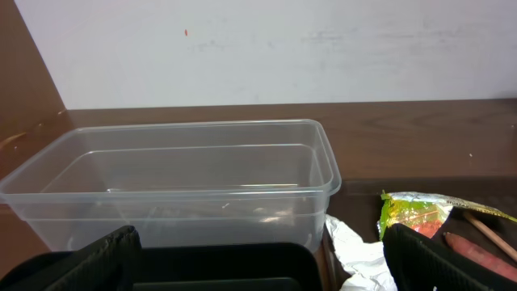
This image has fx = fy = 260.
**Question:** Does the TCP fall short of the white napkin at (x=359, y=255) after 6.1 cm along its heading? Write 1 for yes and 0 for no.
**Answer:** 1

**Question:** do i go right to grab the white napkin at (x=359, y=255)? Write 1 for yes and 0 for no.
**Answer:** 1

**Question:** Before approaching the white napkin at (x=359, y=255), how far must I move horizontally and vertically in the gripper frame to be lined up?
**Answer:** right by 9.6 cm, then down by 13.3 cm

